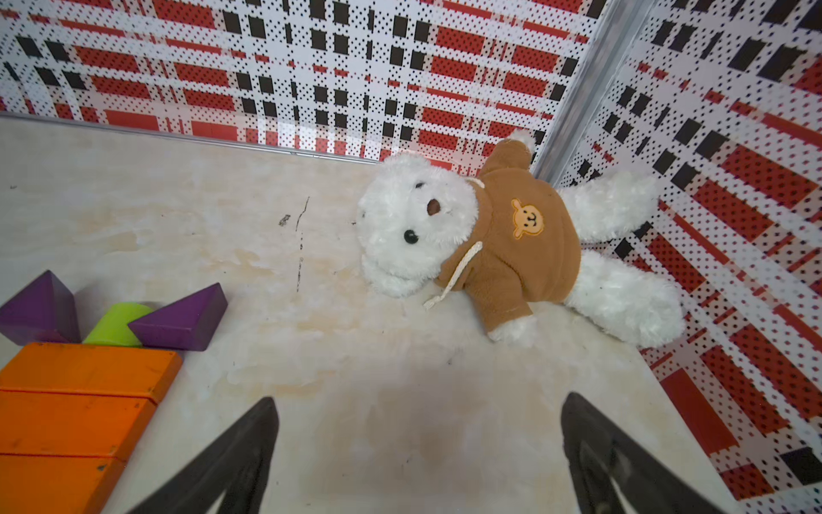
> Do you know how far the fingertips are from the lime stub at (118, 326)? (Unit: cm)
23.7 centimeters
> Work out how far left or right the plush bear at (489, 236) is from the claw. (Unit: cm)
right: 6.9 centimeters
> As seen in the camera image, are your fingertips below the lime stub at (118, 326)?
yes
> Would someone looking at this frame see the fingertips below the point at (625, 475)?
no
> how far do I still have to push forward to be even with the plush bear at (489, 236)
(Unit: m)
0.183 meters
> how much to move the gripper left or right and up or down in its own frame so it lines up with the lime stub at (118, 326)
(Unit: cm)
left: 21.1 centimeters / down: 4.7 centimeters
